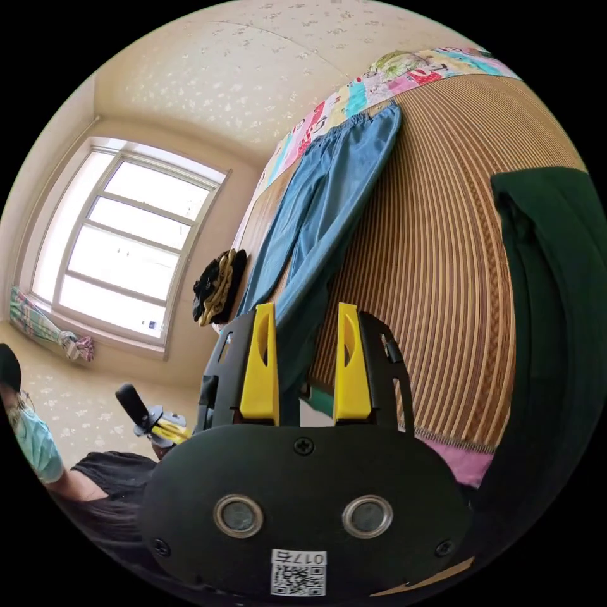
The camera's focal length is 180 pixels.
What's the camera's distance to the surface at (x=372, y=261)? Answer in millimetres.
roughly 202 millimetres
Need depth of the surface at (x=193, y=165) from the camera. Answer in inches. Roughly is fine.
roughly 47 inches
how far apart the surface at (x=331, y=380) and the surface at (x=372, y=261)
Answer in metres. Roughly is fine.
roughly 0.16 metres
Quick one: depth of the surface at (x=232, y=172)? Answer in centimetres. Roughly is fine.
roughly 138 centimetres
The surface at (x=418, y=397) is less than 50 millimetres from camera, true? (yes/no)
no
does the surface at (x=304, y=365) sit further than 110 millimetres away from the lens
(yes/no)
yes
